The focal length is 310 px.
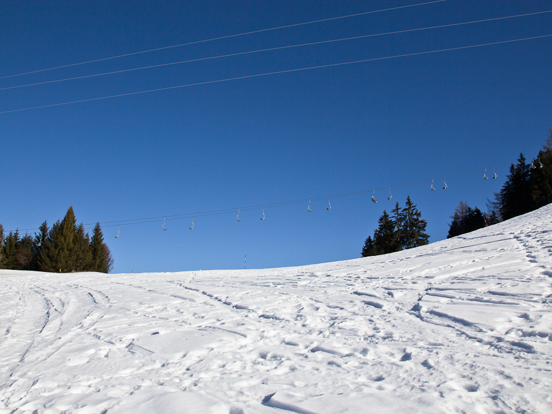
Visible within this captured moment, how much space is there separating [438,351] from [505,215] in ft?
172

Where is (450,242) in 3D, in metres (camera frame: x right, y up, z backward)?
(7.33, -1.50, -12.79)

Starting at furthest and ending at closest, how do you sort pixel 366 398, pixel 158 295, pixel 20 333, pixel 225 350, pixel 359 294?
pixel 158 295, pixel 359 294, pixel 20 333, pixel 225 350, pixel 366 398

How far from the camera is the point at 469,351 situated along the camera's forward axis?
2.78 m

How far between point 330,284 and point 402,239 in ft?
123

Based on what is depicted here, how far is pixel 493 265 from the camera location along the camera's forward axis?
6.68 m

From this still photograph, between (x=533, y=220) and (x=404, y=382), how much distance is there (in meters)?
14.2

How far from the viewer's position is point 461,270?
6.94 m

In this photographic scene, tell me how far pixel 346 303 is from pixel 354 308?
0.36 m

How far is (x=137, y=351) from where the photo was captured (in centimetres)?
343

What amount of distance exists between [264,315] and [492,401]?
10.8 feet

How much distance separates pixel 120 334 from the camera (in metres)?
4.13

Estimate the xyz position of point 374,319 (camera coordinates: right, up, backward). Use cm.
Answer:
(132, -152, -410)

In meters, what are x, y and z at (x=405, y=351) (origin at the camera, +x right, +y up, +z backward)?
(1.24, -1.39, -2.92)

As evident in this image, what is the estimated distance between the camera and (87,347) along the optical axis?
3.64 metres

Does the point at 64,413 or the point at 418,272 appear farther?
the point at 418,272

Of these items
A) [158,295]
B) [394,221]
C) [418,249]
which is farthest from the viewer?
[394,221]

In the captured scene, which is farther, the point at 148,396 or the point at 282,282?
the point at 282,282

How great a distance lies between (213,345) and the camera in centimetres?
348

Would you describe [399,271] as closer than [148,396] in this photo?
No

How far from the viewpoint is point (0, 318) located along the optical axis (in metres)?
5.83

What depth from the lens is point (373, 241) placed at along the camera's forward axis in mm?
44761

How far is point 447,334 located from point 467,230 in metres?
51.3
